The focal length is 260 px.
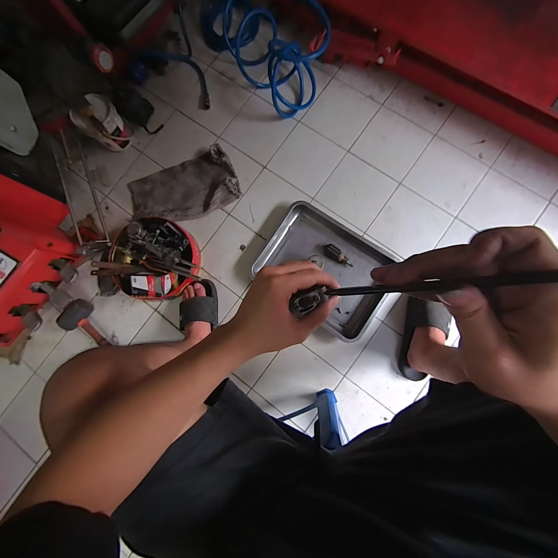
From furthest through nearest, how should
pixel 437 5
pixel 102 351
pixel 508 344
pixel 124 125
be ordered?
pixel 124 125, pixel 437 5, pixel 102 351, pixel 508 344

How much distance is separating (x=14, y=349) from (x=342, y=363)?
41.18 inches

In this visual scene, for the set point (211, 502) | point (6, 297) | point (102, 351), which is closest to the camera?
point (211, 502)

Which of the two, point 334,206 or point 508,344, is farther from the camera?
point 334,206

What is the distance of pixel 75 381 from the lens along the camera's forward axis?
0.302 metres

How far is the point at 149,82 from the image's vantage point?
3.019 ft

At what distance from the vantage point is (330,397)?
72.2cm

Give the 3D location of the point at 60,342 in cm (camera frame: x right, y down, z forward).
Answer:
(-70.4, 20.5, 82.6)

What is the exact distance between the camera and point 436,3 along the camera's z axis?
2.364ft

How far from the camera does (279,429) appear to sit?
449 millimetres

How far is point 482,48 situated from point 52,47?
132.8 cm

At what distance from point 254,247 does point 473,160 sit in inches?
29.45

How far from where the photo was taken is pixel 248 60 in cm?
93.1

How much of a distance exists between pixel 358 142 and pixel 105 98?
2.703ft

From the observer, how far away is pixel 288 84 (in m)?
0.885

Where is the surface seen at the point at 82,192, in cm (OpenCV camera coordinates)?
(-67.8, -29.7, 88.4)

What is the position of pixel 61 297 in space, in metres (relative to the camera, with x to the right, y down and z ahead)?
(-0.709, 0.062, 0.834)

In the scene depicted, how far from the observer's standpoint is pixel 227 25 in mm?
857

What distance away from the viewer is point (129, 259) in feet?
2.791

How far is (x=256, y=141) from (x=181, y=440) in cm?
86.4

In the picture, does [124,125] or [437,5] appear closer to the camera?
[437,5]

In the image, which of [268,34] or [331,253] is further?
[268,34]

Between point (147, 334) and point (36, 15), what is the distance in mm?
1067
